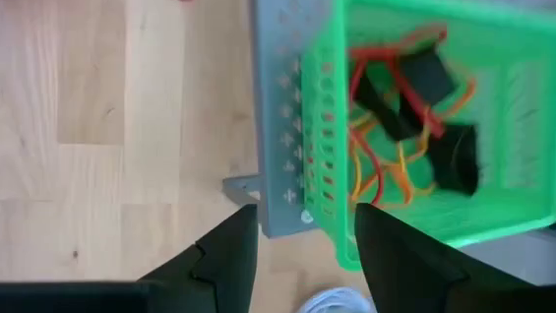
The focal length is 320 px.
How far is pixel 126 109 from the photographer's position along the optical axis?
0.880ft

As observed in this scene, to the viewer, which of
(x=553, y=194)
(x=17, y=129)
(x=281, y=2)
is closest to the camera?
(x=281, y=2)

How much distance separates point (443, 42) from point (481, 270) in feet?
0.546

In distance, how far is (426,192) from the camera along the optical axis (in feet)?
0.726

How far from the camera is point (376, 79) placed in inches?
7.76

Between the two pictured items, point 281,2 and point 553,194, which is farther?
point 553,194

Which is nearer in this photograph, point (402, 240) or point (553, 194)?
point (402, 240)

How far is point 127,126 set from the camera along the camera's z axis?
0.269 meters

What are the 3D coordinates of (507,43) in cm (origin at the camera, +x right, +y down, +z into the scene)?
(13.8, -6.8, 19.3)

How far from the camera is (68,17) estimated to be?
24.7cm

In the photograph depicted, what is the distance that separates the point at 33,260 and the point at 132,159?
0.360 feet

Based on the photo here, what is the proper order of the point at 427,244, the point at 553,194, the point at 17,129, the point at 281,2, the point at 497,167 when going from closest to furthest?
the point at 427,244
the point at 281,2
the point at 553,194
the point at 497,167
the point at 17,129

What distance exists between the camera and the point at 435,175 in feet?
0.729

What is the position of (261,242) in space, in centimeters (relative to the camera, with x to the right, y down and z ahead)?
(-1.7, 8.8, 32.4)

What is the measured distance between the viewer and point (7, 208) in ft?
0.795

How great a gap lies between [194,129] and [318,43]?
0.173 metres

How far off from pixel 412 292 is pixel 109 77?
273mm

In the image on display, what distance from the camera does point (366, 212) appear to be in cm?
9.7

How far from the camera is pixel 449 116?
22.0 centimetres

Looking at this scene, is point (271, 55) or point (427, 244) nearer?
point (427, 244)

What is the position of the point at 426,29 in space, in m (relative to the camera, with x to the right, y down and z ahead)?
(0.078, -0.067, 0.168)

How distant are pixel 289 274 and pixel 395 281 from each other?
28.0 cm

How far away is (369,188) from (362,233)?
109mm
